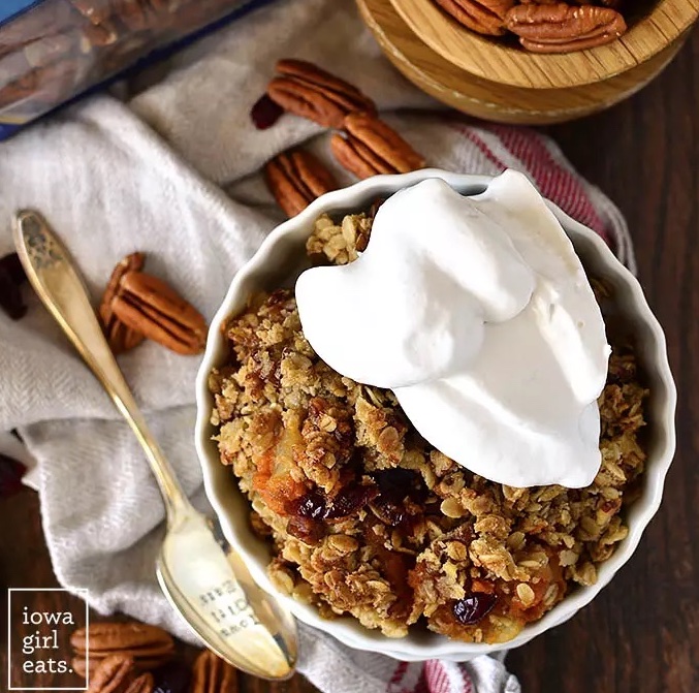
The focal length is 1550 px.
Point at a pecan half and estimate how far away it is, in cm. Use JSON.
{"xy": [316, 93], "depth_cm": 46.1}
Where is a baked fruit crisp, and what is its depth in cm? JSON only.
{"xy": [402, 485], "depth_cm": 38.9}
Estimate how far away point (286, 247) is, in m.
0.414
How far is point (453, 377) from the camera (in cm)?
36.9
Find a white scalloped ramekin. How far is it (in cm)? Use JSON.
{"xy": [286, 269], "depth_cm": 42.4}
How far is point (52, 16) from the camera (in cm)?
42.7
